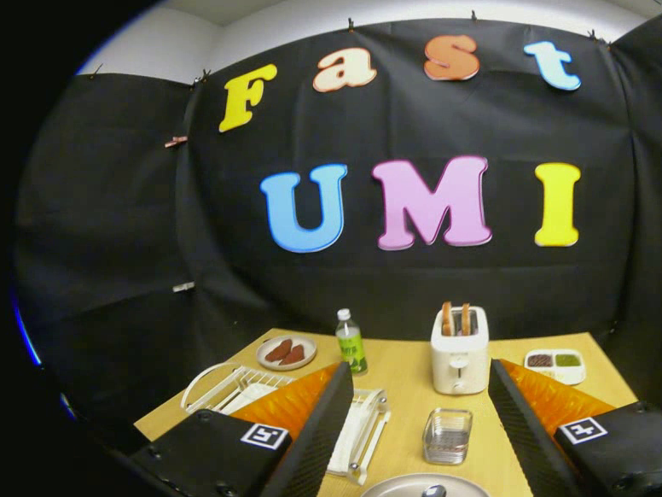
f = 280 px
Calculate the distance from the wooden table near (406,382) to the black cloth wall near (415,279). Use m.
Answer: 0.361
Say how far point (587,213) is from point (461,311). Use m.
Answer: 0.576
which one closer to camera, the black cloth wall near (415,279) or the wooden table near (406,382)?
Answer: wooden table
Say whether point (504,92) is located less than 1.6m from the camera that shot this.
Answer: Yes.
